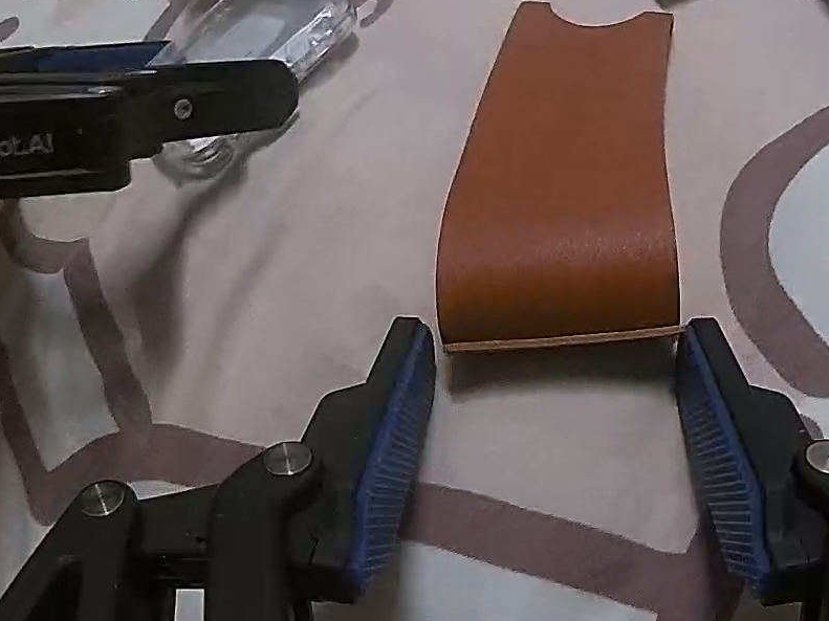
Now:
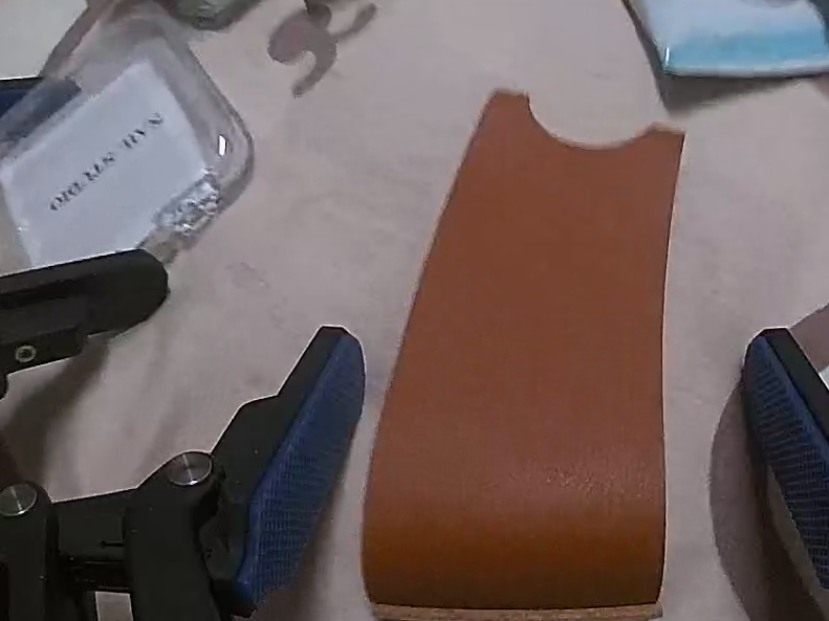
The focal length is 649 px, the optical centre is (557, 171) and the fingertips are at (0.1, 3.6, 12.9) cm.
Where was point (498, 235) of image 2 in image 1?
[530, 85]
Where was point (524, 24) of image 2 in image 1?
out of view
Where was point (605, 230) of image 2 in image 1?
[615, 79]
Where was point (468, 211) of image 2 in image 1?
[508, 77]
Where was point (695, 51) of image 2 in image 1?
out of view
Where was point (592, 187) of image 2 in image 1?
[603, 53]
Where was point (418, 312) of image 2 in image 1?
[471, 146]
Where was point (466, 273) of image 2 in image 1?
[506, 110]
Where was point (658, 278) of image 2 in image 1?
[659, 106]
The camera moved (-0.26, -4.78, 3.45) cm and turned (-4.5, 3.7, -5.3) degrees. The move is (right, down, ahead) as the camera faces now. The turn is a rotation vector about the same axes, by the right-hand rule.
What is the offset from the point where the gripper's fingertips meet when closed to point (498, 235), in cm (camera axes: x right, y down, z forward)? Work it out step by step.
In image 1: (530, 85)
Lens distortion: small
Corrected for the turn = (530, 85) rotated by (4.5, -3.7, 5.3) degrees = (498, 28)
Shift in y = 28 - 235 = -207 px
Pixels from centre = 28 - 171 = -143 px
Depth = (focal length × move down - pixels from centre × move ahead) / shift = (649 × (-4.78) - (-143) × 3.45) / (-207) = (-3102.22 - (-493.35)) / (-207) = -2608.87 / (-207) = 12.6 cm
Right of the camera = (x - centre x) × depth / focal length = (498 - 557) × 12.6 / 649 = -1.1 cm
Down from the camera = (y - centre y) × depth / focal length = (235 - 171) × 12.6 / 649 = 1.2 cm
Offset = (right, down, depth) - fingertips = (-1.1, 1.2, 12.6) - (0.1, 3.6, 12.9) = (-1.2, -2.4, -0.3) cm
Is that point where the fingertips would close? no
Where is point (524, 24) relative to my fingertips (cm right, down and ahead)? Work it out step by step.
In image 1: out of view, so can't triangulate
Estimated depth ≈ 17.1 cm
Right of the camera = (x - centre x) × depth / focal length = (524 - 557) × 17.1 / 649 = -0.9 cm
Down from the camera = (y - centre y) × depth / focal length = (24 - 171) × 17.1 / 649 = -3.9 cm
Offset = (right, down, depth) - fingertips = (-0.9, -3.9, 17.1) - (0.1, 3.6, 12.9) = (-1.0, -7.5, 4.2) cm
Is that point where the fingertips would close? no
